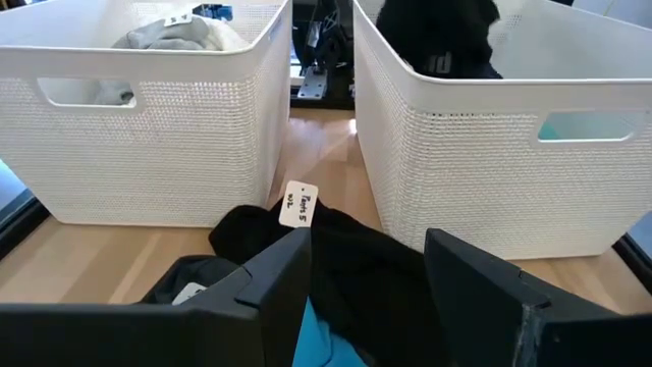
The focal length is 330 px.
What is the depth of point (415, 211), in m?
0.308
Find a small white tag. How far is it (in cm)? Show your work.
Location: (297, 205)
Edges: (283, 201), (314, 208)
Span in the image = sqrt((314 - 283)^2 + (208 - 201)^2) = 32 px
True span: about 3.4 cm
Distance = focal length * true span / span in the image = 330 * 3.4 / 32 = 35.1 cm
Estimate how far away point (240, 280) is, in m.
0.069
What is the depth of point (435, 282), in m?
0.094
